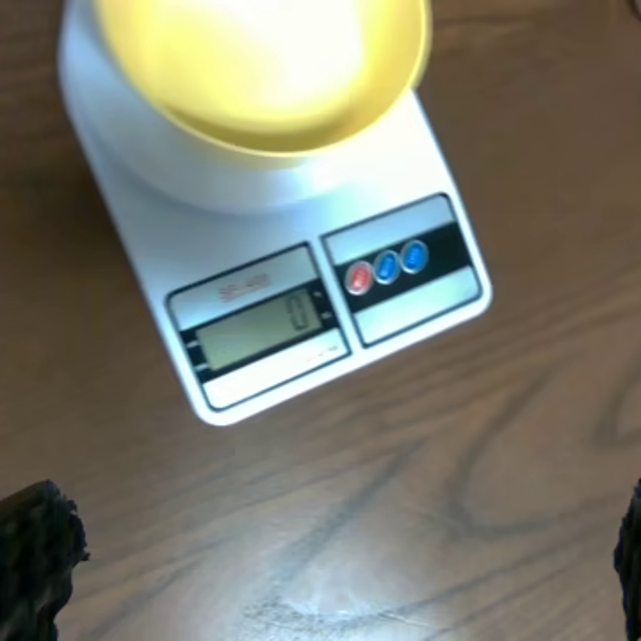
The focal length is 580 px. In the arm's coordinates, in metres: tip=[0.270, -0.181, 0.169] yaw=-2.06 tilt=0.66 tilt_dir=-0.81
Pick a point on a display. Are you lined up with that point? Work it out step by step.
Display: pixel (280, 319)
Spot straight below the gripper: (258, 456)
Error right in the picture ≈ 0.006 m
Error up in the picture ≈ 0.060 m
Picture right, in the arm's axes = (cos(yaw), sin(yaw)) = (cos(-2.06), sin(-2.06)) = (-0.470, -0.883)
Picture up, in the arm's axes = (-sin(yaw), cos(yaw)) = (0.883, -0.470)
Move = error right × picture right + error up × picture up = 0.006 × (-0.470, -0.883) + 0.060 × (0.883, -0.470) = (0.050, -0.033) m
Goal = tip + move = (0.270, -0.181) + (0.050, -0.033) = (0.320, -0.214) m
Distance to move = √(0.050² + (-0.033)²) = 0.060 m
Lined up (within 0.02 m)? 0.060 ≥ 0.02, so no
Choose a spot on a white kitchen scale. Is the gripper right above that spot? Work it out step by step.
White kitchen scale: pixel (307, 260)
Spot straight below the gripper: (258, 456)
Error right in the picture ≈ 0.016 m
Error up in the picture ≈ 0.087 m
Picture right, in the arm's axes = (cos(yaw), sin(yaw)) = (cos(-2.06), sin(-2.06)) = (-0.470, -0.883)
Picture up, in the arm's axes = (-sin(yaw), cos(yaw)) = (0.883, -0.470)
Move = error right × picture right + error up × picture up = 0.016 × (-0.470, -0.883) + 0.087 × (0.883, -0.470) = (0.069, -0.055) m
Goal = tip + move = (0.270, -0.181) + (0.069, -0.055) = (0.339, -0.236) m
Distance to move = √(0.069² + (-0.055)²) = 0.088 m
Lined up (within 0.02 m)? 0.088 ≥ 0.02, so no
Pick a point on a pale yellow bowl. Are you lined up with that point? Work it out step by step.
Pale yellow bowl: pixel (271, 73)
Spot straight below the gripper: (258, 456)
Error right in the picture ≈ -0.005 m (measured parallel to the ground, though from here the point appears right of the landing spot)
Error up in the picture ≈ 0.160 m
Picture right, in the arm's axes = (cos(yaw), sin(yaw)) = (cos(-2.06), sin(-2.06)) = (-0.470, -0.883)
Picture up, in the arm's axes = (-sin(yaw), cos(yaw)) = (0.883, -0.470)
Move = error right × picture right + error up × picture up = -0.005 × (-0.470, -0.883) + 0.160 × (0.883, -0.470) = (0.144, -0.071) m
Goal = tip + move = (0.270, -0.181) + (0.144, -0.071) = (0.414, -0.252) m
Distance to move = √(0.144² + (-0.071)²) = 0.161 m
Lined up (within 0.02 m)? 0.161 ≥ 0.02, so no
